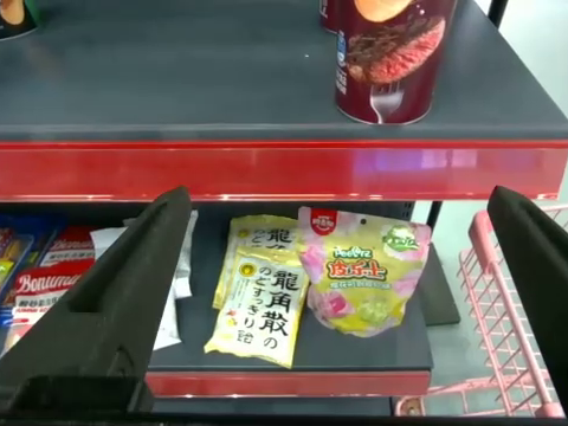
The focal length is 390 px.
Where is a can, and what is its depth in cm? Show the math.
Location: (392, 30)
Opposite edges: (337, 62), (439, 62)
Size in pixels = 439 - 337 = 102 px
Physical size ≈ 6.0 cm
Depth = focal length × physical size / size in pixels = 390 × 6.0 / 102 = 22.9 cm
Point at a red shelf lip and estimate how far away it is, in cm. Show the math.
Location: (370, 169)
Opposite edges: (250, 141), (250, 199)
Size in pixels = 199 - 141 = 58 px
Physical size ≈ 3.9 cm
Depth = focal length × physical size / size in pixels = 390 × 3.9 / 58 = 26.2 cm
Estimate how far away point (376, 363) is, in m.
0.568
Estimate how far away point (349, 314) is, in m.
0.565
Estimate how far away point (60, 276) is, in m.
0.626
